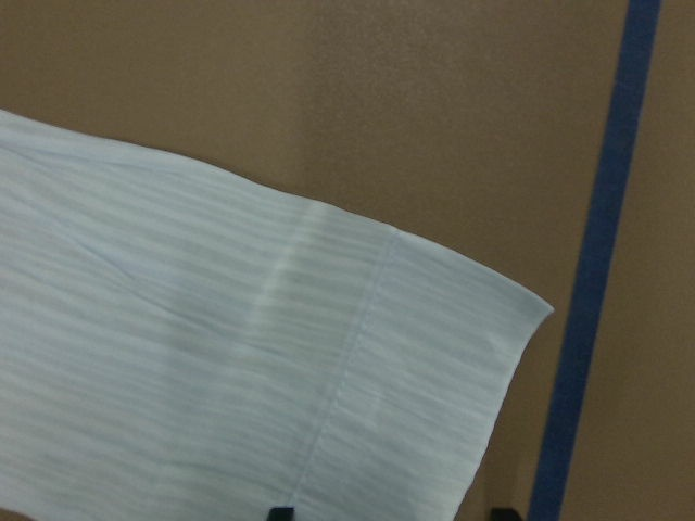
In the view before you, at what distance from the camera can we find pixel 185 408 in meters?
0.15

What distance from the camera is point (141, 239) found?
6.08 inches

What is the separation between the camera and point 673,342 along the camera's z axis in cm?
15.7

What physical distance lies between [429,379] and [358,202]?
0.06 metres

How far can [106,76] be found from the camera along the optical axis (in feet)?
0.51

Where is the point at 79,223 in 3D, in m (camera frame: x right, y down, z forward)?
(-0.083, -0.011, 0.154)

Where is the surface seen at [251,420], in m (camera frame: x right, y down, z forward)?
(-0.030, 0.050, 0.155)

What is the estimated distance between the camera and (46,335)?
154 millimetres

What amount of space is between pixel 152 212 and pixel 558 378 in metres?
0.14

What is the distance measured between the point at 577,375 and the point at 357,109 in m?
0.11

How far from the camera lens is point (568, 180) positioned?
6.16 inches

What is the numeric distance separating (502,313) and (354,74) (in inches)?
3.43

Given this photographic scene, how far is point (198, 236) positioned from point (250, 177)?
2.4 centimetres

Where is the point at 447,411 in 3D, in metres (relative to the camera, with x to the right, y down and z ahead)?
(0.031, 0.047, 0.155)

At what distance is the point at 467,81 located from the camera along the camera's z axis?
156mm

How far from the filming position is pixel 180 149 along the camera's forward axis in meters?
0.15

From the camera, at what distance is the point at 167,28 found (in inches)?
6.09
